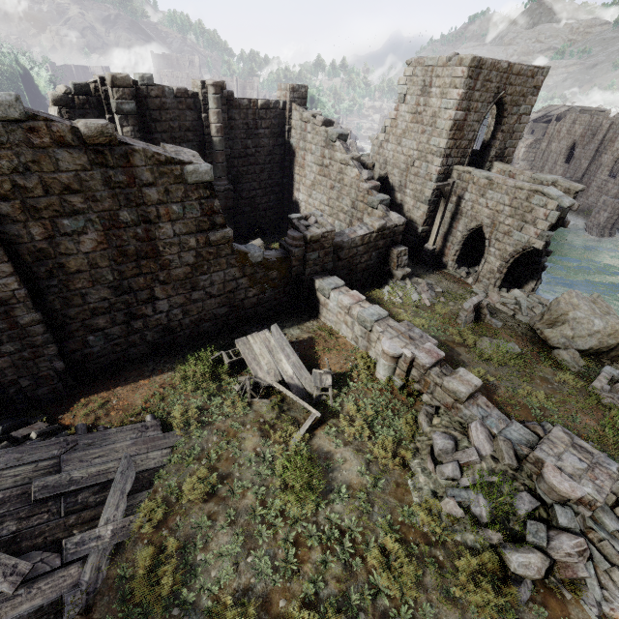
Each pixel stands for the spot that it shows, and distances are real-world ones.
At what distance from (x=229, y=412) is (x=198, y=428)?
883 millimetres

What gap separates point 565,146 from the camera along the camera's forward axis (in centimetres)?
4294

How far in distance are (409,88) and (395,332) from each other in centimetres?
1509

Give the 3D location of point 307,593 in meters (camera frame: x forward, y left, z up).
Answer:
(5.39, 0.04, -4.95)

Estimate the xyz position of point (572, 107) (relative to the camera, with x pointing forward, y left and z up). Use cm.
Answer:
(5491, -4658, 3577)

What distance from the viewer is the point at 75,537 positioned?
5.66 meters

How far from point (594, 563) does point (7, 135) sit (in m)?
13.8

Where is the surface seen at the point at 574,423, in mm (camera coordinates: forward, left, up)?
(8742, -7499, -3210)

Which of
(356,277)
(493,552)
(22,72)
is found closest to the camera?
(493,552)

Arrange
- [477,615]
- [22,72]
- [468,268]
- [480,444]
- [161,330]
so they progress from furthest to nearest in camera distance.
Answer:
[22,72] → [468,268] → [161,330] → [480,444] → [477,615]

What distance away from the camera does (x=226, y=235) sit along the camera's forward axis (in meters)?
9.69

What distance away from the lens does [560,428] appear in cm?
726

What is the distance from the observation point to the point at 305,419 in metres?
8.54

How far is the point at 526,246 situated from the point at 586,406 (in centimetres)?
801

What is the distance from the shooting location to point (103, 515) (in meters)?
6.06

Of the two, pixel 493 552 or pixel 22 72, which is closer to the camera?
pixel 493 552

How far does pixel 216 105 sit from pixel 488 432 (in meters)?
17.9

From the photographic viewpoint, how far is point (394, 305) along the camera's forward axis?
13812 mm

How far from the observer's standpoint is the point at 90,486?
6336 millimetres

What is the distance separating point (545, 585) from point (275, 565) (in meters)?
4.94

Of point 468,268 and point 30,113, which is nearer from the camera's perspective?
point 30,113

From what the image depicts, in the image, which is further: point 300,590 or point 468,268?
point 468,268

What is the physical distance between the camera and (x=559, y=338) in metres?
11.4
